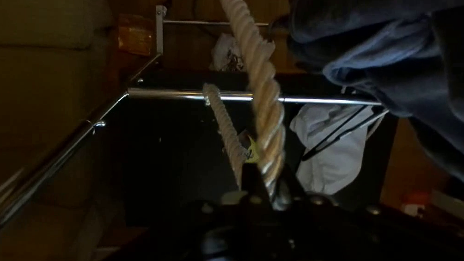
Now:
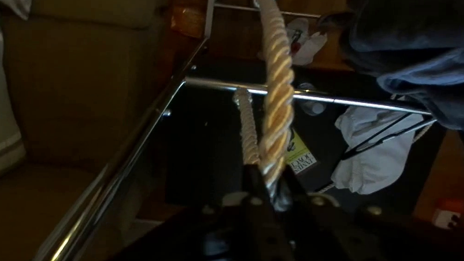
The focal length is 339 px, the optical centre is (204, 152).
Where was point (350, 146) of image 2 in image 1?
[307, 148]
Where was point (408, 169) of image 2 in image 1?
[365, 165]
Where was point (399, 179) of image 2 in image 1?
[358, 176]
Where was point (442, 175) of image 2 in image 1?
[402, 169]
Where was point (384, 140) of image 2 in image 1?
[341, 136]
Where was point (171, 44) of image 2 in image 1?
[121, 64]
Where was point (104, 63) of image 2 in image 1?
[45, 87]
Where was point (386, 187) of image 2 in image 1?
[347, 185]
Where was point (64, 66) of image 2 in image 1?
[2, 93]
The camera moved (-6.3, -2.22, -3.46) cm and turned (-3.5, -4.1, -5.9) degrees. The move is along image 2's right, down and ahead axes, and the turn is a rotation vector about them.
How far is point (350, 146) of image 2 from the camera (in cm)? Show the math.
Match in image 1: (307, 148)
Lens distortion: small
Without the rotation = (307, 148) rotated by (3.5, 4.1, 5.9) degrees = (335, 139)
Parallax in x = 335 − 350 = -15 px
Pixels from centre = 335 − 204 = 131 px
Depth = (focal length × move right − pixels from centre × move ahead) / parallax = (339 × (-6.3) − 131 × (-3.46)) / (-15) = (-2135.7 − (-453.26)) / (-15) = -1682.44 / (-15) = 112.2 cm
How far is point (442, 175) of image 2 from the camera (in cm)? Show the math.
Match in image 1: (402, 169)
Lens distortion: small
Without the rotation = (402, 169) rotated by (3.5, 4.1, 5.9) degrees = (433, 171)
Parallax in x = 433 − 442 = -9 px, too small to triangulate
Depth by eye ≈ 168.9 cm
